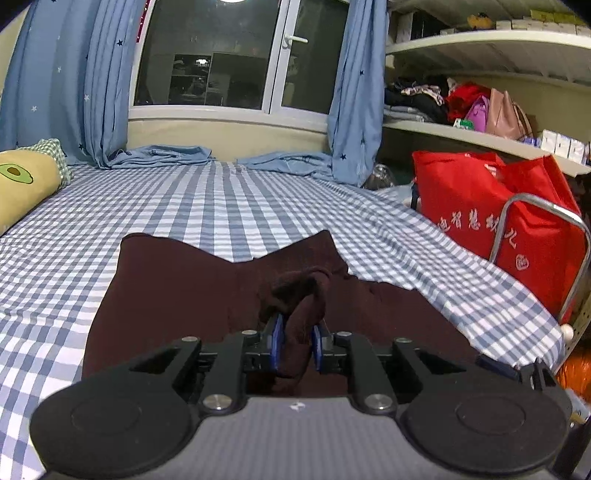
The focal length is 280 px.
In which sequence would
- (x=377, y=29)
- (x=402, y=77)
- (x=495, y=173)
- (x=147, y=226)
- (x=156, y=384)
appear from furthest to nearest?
(x=402, y=77), (x=377, y=29), (x=495, y=173), (x=147, y=226), (x=156, y=384)

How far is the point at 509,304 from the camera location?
1.445 ft

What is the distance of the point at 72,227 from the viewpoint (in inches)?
18.91

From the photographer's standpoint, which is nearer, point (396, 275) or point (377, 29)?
point (396, 275)

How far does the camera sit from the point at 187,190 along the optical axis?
0.839m

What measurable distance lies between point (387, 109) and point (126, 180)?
1336 mm

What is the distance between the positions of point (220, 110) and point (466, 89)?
1272 mm

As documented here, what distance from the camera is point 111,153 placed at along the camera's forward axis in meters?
1.095

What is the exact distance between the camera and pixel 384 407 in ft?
0.176

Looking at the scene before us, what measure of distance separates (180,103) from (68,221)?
1.133 meters

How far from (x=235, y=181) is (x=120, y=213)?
51.0cm

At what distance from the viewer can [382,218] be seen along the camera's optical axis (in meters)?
0.849

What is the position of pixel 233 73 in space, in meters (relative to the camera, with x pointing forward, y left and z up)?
(1.385, 0.368, 0.995)

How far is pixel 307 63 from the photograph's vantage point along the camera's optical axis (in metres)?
1.450

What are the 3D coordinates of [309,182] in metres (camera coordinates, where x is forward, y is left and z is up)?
(1.206, -0.062, 0.256)

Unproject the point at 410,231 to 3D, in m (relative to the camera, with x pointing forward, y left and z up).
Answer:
(0.760, -0.339, 0.027)

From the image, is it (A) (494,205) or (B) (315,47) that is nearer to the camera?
(A) (494,205)

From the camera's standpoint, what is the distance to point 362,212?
0.846 meters

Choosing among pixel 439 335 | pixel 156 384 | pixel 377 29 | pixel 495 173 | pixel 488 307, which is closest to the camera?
pixel 156 384

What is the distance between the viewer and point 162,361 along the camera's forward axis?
0.263 feet

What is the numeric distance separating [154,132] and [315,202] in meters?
1.016

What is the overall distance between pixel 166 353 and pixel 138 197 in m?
0.768

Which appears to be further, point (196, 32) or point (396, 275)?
point (196, 32)
